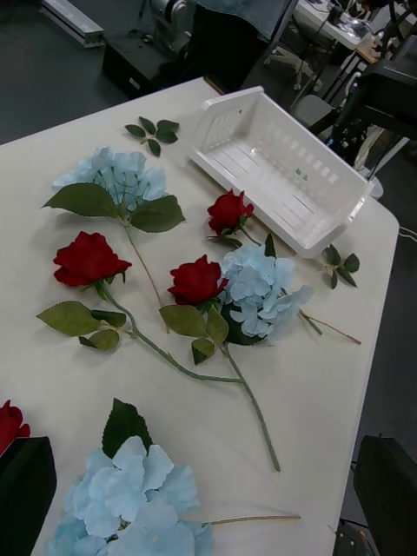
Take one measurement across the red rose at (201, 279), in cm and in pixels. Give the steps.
Actual size ~ 8.2 cm
Endpoints: (171, 293), (220, 271)
Size in pixels = sqrt((220 - 171)**2 + (293 - 271)**2) = 54 px
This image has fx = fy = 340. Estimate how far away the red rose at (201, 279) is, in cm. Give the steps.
Distance = focal length * actual size / size in pixels = 340 * 8.2 / 54 = 51.6 cm
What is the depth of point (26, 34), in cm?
204.3
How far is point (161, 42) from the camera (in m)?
2.210
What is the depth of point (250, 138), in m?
0.870
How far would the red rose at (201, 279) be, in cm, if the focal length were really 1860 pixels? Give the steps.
Distance = focal length * actual size / size in pixels = 1860 * 8.2 / 54 = 282.4 cm
